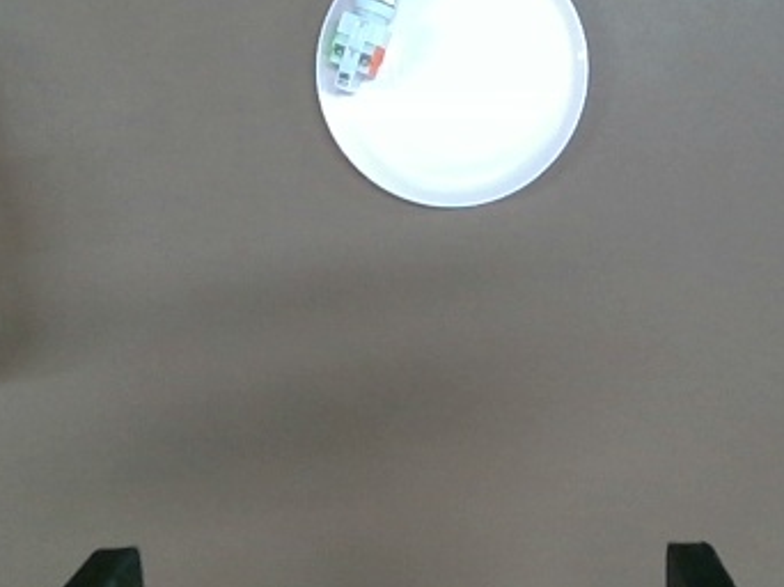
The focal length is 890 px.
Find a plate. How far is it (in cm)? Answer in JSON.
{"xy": [475, 97], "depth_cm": 61.7}
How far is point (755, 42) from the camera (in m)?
0.607
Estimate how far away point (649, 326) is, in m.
0.637
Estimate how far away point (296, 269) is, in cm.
64.2
